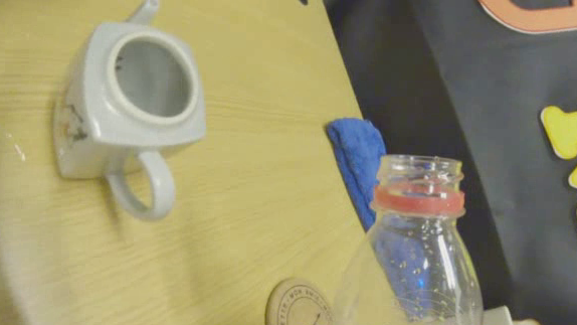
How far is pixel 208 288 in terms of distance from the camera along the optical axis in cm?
20.0

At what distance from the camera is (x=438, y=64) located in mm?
609

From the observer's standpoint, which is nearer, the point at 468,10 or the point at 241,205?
the point at 241,205

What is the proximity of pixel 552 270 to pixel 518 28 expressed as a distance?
2.013 ft

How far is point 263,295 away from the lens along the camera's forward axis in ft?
0.767

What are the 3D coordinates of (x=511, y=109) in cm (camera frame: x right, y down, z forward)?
(42.8, -13.4, 52.1)

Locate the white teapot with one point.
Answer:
[131, 95]

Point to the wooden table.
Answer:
[65,295]

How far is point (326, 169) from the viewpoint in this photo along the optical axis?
44.4 cm

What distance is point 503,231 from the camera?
1.631ft

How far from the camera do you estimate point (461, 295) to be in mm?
88

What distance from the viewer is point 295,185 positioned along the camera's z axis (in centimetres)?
36.5

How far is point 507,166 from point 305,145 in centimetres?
39.9

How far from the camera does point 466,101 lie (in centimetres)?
56.8

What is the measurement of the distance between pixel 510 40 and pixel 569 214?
453mm

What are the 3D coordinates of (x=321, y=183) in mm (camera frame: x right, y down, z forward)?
(42, 31, 414)

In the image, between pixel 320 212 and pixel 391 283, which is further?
pixel 320 212

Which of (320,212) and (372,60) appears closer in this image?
(320,212)

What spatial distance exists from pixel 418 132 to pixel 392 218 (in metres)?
0.561

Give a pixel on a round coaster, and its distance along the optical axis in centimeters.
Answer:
(297, 313), 23.6 centimeters
